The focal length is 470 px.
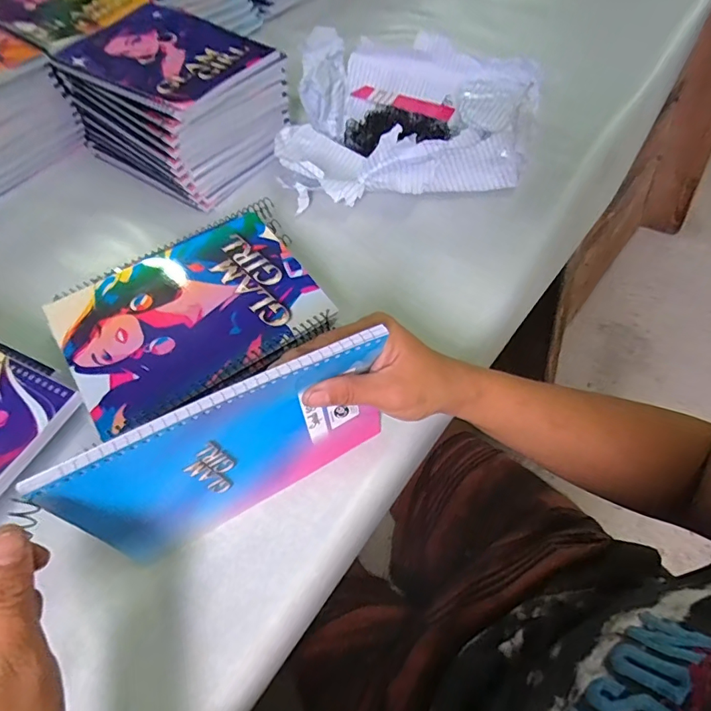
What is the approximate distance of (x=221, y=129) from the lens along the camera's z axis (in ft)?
1.58

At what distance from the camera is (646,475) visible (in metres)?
0.33

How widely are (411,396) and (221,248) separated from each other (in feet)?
0.76

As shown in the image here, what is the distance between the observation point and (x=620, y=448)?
0.33m

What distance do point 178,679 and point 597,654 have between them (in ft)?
0.83

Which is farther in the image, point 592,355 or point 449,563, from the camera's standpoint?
point 592,355

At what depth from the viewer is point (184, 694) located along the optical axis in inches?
11.72

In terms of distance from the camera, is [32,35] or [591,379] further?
[591,379]

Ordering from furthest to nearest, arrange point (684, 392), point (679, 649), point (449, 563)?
point (684, 392) > point (449, 563) > point (679, 649)

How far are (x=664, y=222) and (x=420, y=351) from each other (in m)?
1.68

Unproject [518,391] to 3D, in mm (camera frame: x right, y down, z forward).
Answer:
(113, 25, 327)

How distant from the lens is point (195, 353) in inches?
14.45

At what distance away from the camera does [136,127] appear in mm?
494

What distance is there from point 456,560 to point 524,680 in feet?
0.48

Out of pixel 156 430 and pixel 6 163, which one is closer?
pixel 156 430

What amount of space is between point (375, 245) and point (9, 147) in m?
0.43

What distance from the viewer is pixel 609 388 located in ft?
4.27

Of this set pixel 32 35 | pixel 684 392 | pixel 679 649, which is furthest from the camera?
pixel 684 392

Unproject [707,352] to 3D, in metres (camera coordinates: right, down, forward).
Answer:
(1.007, -0.009, 1.355)

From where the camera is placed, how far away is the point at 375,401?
296mm

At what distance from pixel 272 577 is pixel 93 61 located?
0.54 meters

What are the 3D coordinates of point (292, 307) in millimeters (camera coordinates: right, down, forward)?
(-51, -39, 387)

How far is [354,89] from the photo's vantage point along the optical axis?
632mm
